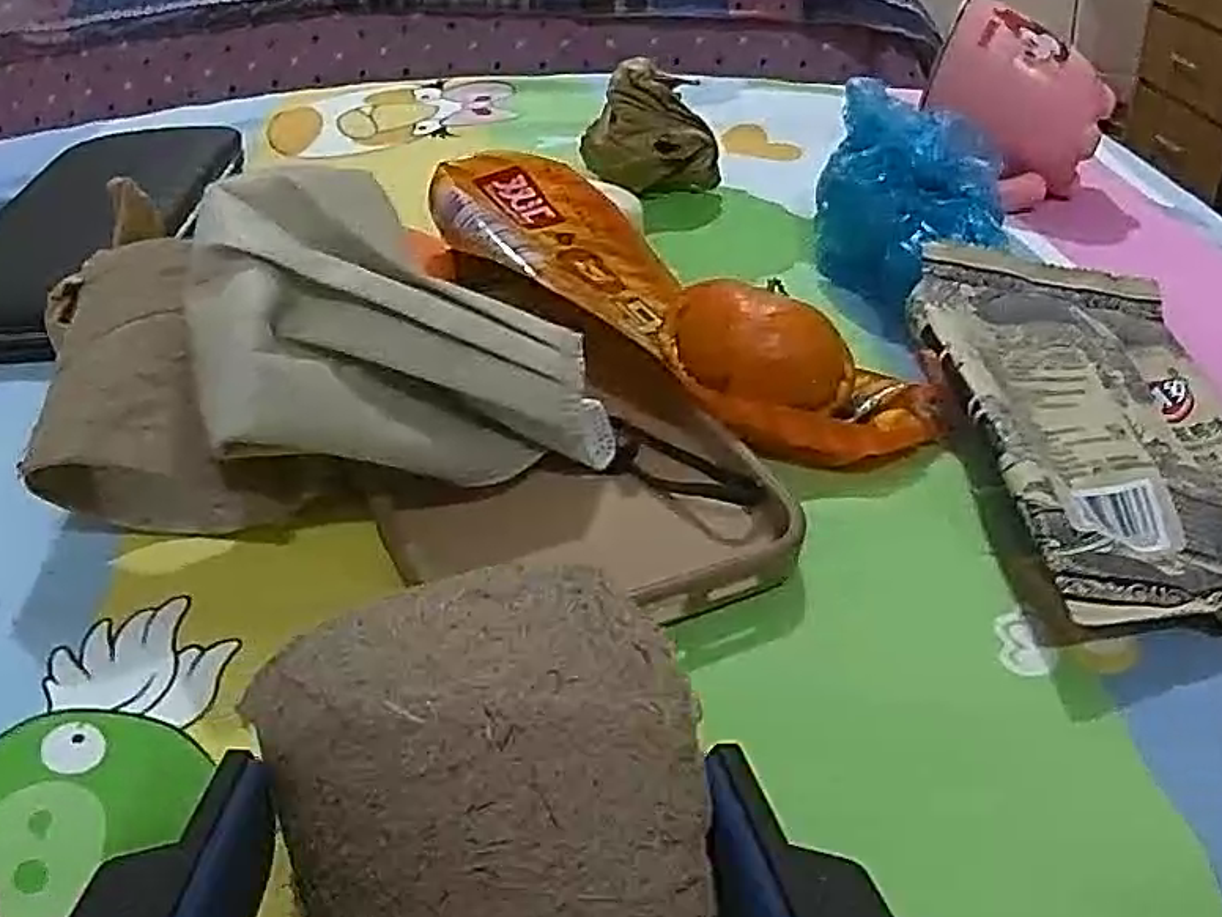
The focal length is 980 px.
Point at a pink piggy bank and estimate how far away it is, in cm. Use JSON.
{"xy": [1024, 87], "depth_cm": 31.1}
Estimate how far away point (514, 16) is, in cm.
97.2
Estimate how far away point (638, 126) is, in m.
0.308
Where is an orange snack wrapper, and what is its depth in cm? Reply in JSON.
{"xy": [517, 237], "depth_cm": 22.8}
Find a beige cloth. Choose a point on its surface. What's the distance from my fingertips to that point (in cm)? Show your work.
Where the fingertips would meet: at (474, 786), depth ≈ 13.1 cm
Beige cloth: at (323, 342), depth ≈ 17.5 cm
Forward = object depth - fingertip depth = 17.5 - 13.1 = 4.4 cm
Right of the fingertips ≈ -2.8 cm
Down from the fingertips ≈ -6.9 cm
Straight-line distance = √(forward² + right² + down²) = √(4.4² + (-2.8)² + (-6.9)²) = 8.6 cm
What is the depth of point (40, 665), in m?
0.172
